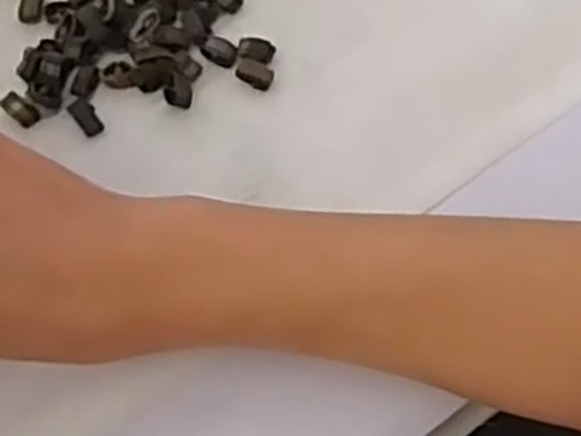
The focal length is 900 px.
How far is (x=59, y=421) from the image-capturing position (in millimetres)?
390

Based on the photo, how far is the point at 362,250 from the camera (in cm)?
34.3

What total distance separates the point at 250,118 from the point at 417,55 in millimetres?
89

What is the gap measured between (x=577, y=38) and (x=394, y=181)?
0.120m

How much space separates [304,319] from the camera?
1.148 feet

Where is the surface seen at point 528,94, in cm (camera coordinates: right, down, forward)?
(11.7, -6.1, 42.8)

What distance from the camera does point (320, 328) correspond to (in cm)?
35.0

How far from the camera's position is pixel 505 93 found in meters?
0.431

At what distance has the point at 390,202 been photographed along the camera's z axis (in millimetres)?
416

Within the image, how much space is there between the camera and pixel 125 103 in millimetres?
459

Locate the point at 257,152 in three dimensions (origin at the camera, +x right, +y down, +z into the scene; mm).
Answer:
(-14, -32, 438)

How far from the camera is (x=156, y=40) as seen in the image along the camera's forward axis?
45.8 centimetres

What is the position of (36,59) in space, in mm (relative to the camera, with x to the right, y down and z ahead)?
(-121, -78, 458)

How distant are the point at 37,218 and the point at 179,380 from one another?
93mm

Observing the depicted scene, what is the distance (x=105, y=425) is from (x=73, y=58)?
0.598ft

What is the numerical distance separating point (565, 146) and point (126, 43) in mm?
223

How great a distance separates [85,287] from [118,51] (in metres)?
0.163

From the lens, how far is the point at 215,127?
1.463 feet
